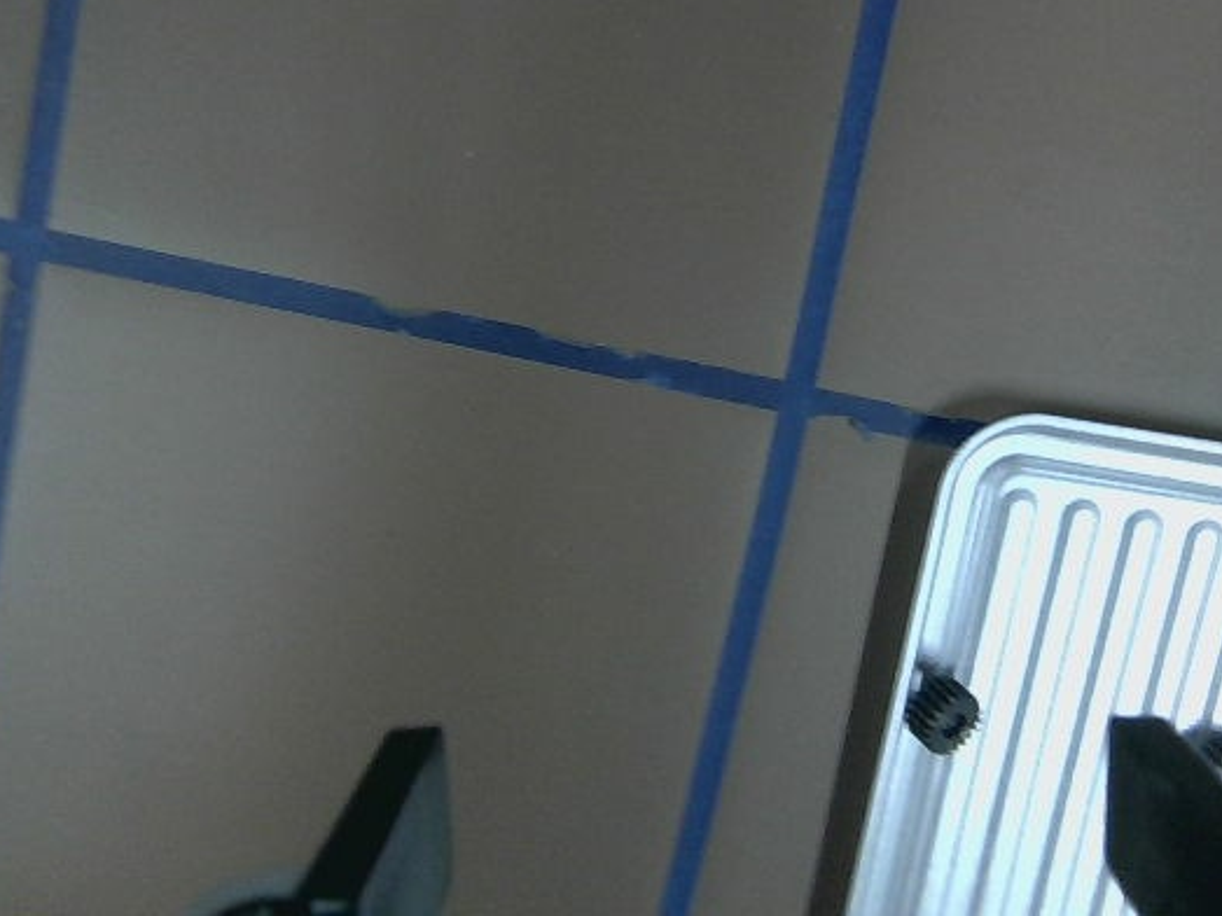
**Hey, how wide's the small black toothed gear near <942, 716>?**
roughly 2.1 centimeters

